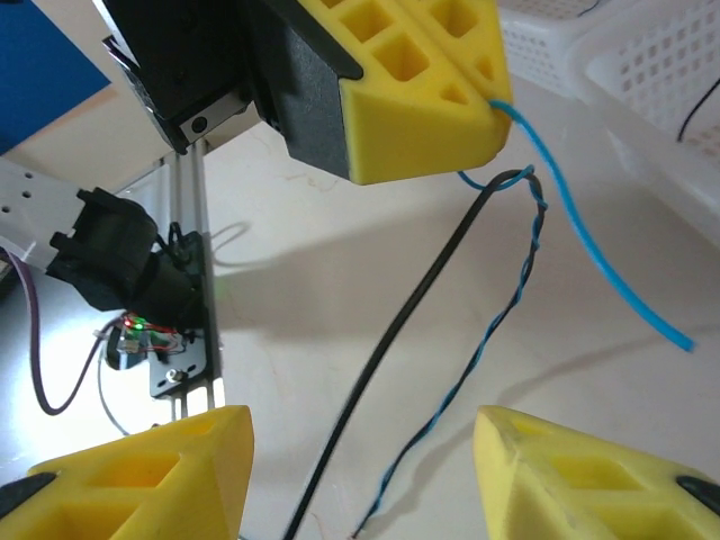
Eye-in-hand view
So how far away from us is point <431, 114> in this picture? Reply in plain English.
It's roughly 99 millimetres from the lens.
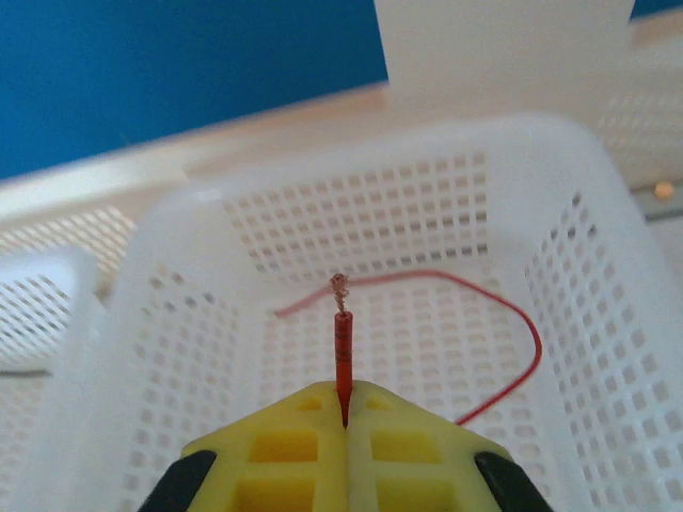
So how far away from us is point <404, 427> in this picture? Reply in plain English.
It's roughly 72 millimetres from the lens.
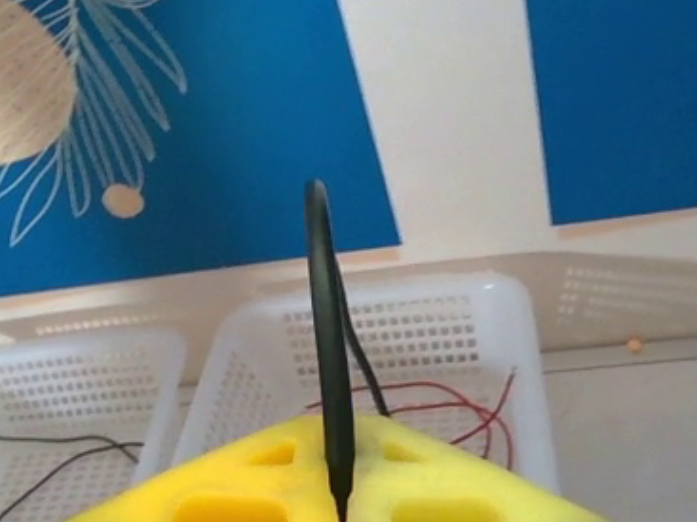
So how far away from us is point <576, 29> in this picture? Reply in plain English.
It's roughly 503 millimetres from the lens.
